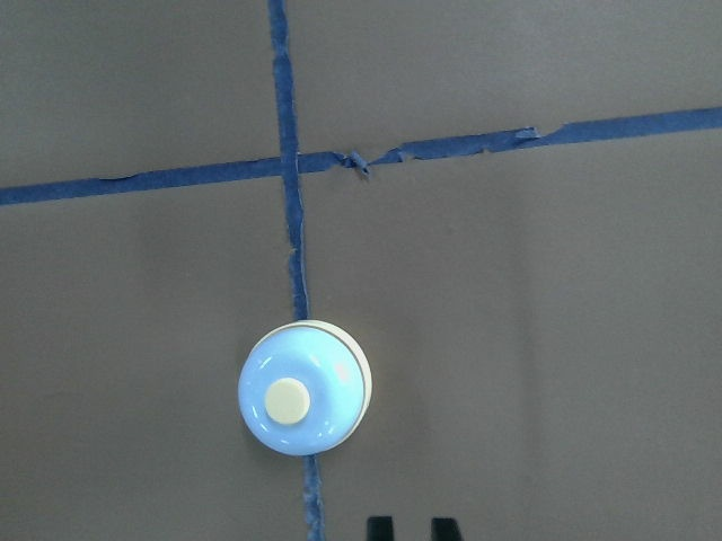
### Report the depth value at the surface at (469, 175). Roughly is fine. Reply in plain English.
The distance between the lens and the surface at (469, 175) is 26 centimetres.

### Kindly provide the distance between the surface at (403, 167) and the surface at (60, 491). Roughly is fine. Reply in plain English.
The surface at (403, 167) and the surface at (60, 491) sit about 26 centimetres from each other.

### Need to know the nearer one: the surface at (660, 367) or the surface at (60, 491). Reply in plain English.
The nearer to the camera, of the surface at (660, 367) and the surface at (60, 491), is the surface at (660, 367).

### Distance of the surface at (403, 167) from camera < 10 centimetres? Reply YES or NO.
NO.

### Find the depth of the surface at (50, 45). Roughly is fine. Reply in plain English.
The depth of the surface at (50, 45) is 30 centimetres.

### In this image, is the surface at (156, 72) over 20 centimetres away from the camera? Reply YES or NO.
YES.

